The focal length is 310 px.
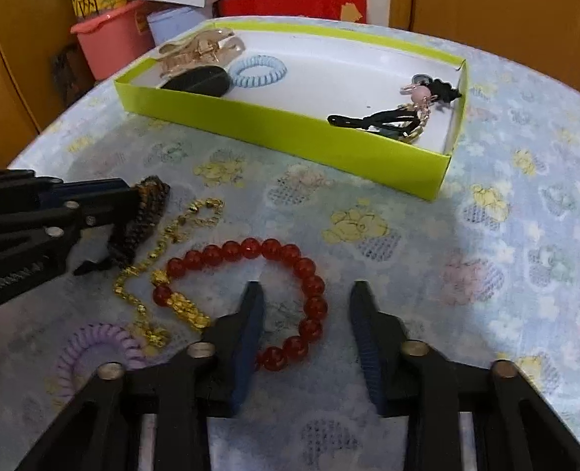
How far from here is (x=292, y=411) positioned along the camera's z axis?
104 millimetres

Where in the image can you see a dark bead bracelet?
[152, 199]

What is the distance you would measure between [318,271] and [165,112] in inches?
6.85

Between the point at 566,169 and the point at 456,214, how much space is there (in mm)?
130

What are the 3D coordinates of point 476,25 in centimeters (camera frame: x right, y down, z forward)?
(57.4, -64.3, 65.1)

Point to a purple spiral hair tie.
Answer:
(101, 345)

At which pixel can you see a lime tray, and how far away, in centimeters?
[256,119], 17.2 centimeters

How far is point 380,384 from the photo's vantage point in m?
0.072

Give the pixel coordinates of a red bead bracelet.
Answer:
(251, 249)

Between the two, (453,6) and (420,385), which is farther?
(453,6)

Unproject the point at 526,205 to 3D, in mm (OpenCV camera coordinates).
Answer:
(145, -16, 147)

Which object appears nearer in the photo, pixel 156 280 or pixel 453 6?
pixel 156 280

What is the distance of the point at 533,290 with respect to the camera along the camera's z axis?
0.118 m

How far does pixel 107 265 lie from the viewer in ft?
0.469

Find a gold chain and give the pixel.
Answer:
(187, 224)

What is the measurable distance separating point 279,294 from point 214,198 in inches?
2.75

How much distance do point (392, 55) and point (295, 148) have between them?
0.149m

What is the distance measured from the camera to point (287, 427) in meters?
0.100

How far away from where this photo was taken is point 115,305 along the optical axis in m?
0.134

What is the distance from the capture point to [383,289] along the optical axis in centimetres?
13.0

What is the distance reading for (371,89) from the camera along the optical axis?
0.733ft

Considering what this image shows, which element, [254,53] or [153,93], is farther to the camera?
[254,53]
